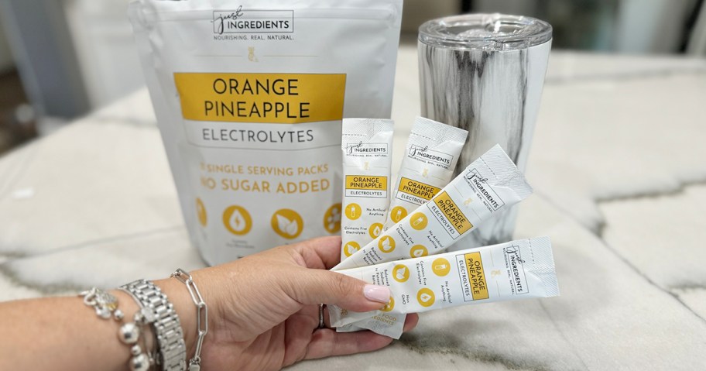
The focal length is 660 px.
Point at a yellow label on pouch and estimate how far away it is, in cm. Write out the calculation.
Position in the image: (261, 97)
Endpoints: (179, 96), (343, 97)
Span in pixels = sqrt((343 - 179)^2 + (97 - 96)^2) = 164 px
Real span ≈ 10.9 cm
Distance from the camera = focal length * real span / span in pixels = 660 * 10.9 / 164 = 43.9 cm
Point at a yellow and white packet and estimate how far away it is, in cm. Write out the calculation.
Position in the image: (456, 280)
Endpoints: (329, 308), (553, 262)
Span in pixels = sqrt((553 - 329)^2 + (308 - 262)^2) = 229 px
Real span ≈ 13.4 cm
Distance from the camera = focal length * real span / span in pixels = 660 * 13.4 / 229 = 38.6 cm
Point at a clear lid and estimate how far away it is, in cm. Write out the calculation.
Position in the image: (485, 32)
Endpoints: (419, 33), (550, 32)
Span in pixels = sqrt((550 - 419)^2 + (33 - 32)^2) = 131 px
Real span ≈ 8.4 cm
Distance from the camera = focal length * real span / span in pixels = 660 * 8.4 / 131 = 42.3 cm
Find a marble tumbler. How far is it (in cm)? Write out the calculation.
Position in the image: (486, 91)
Endpoints: (479, 14), (495, 242)
Span in pixels = sqrt((495 - 479)^2 + (242 - 14)^2) = 229 px
Real span ≈ 14.3 cm
Distance from the camera = focal length * real span / span in pixels = 660 * 14.3 / 229 = 41.2 cm
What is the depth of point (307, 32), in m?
0.420
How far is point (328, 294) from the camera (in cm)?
37.9
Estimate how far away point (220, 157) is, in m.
0.454
